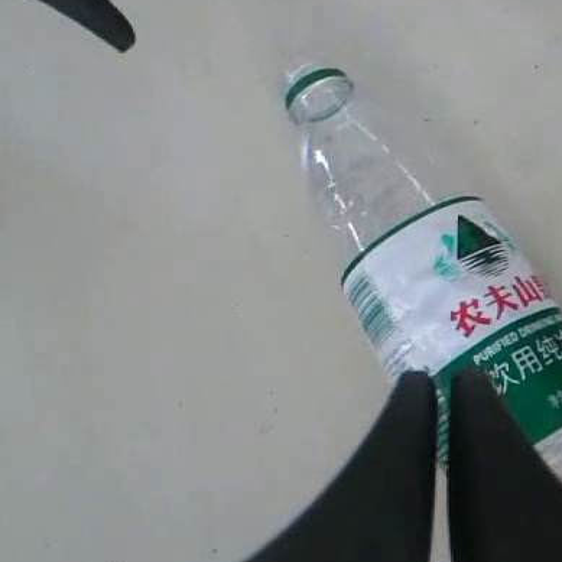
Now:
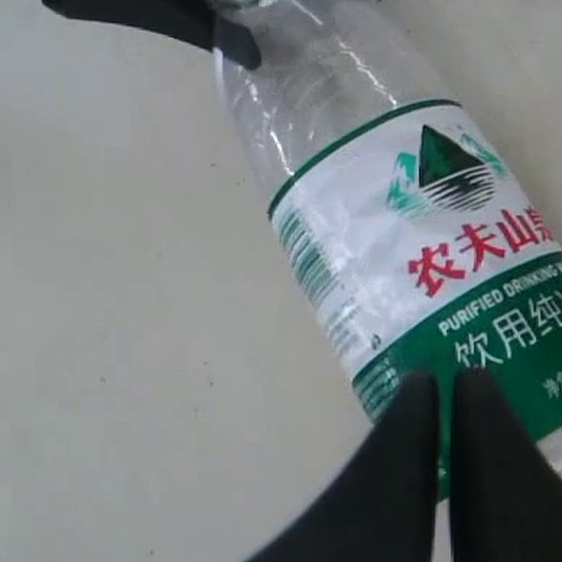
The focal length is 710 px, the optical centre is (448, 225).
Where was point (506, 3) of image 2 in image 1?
[520, 130]
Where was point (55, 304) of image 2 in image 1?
[146, 339]
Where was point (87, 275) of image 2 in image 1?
[176, 316]
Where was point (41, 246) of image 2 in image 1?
[136, 292]
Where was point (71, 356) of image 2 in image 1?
[158, 381]
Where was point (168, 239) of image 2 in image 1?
[247, 290]
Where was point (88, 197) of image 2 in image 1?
[180, 254]
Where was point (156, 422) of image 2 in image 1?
[230, 435]
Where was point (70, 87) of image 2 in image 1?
[169, 168]
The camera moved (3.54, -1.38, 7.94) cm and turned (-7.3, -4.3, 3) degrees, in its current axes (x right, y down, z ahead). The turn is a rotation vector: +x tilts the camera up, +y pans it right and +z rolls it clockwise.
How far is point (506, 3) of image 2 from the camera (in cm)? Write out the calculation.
Same point in image 1: (520, 130)
Lens distortion: small
Corrected for the turn = (520, 130) rotated by (7.3, 4.3, -3) degrees = (569, 29)
Parallax in x = 569 - 506 = 63 px
Pixels from centre = 569 - 448 = 121 px
Depth = (focal length · move right - pixels from centre · move ahead) / parallax = (710 · 3.54 - 121 · 7.94) / 63 = (2513.4 - 960.74) / 63 = 1552.66 / 63 = 24.6 cm
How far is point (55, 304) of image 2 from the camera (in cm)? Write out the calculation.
Same point in image 1: (146, 339)
Lens distortion: small
Corrected for the turn = (146, 339) rotated by (7.3, 4.3, -3) degrees = (214, 259)
Parallax in x = 214 - 55 = 159 px
Pixels from centre = 214 - 448 = -234 px
Depth = (focal length · move right - pixels from centre · move ahead) / parallax = (710 · 3.54 - (-234) · 7.94) / 159 = (2513.4 - (-1857.96)) / 159 = 4371.36 / 159 = 27.5 cm
